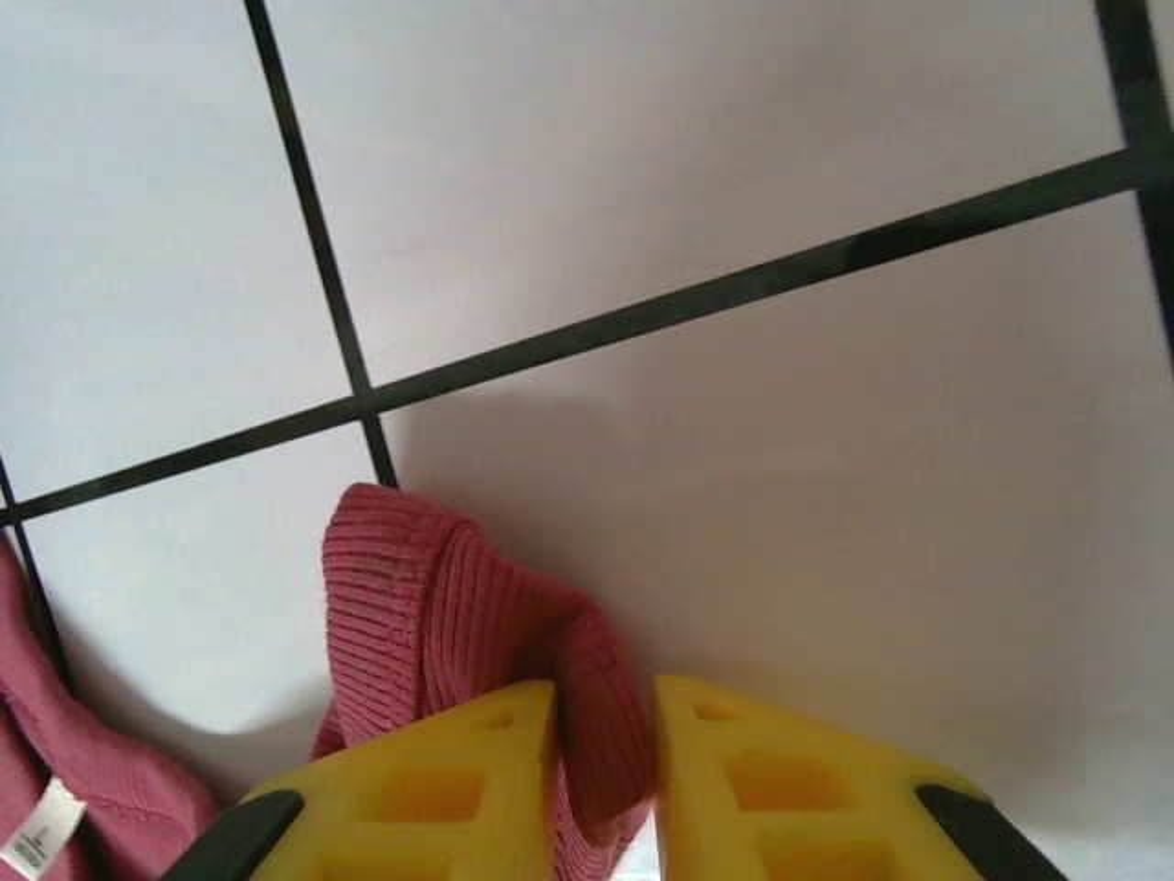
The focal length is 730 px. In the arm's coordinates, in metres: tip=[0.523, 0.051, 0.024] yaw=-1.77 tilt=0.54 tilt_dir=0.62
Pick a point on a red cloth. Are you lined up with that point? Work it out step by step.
Red cloth: pixel (437, 623)
Going straight down, the gripper lands at: (602, 715)
Gap right in the image ≈ -0.020 m
Gap up in the image ≈ 0.011 m
Image right, in the arm's axes = (cos(yaw), sin(yaw)) = (cos(-1.77), sin(-1.77)) = (-0.198, -0.980)
Image up, in the arm's axes = (-sin(yaw), cos(yaw)) = (0.980, -0.198)
Move = gap right × image right + gap up × image up = -0.020 × (-0.198, -0.980) + 0.011 × (0.980, -0.198) = (0.015, 0.017) m
Goal = tip + move = (0.523, 0.051) + (0.015, 0.017) = (0.538, 0.068) m
Distance to move = √(0.015² + 0.017²) = 0.023 m
Lined up (within 0.02 m)? 0.023 ≥ 0.02, so no
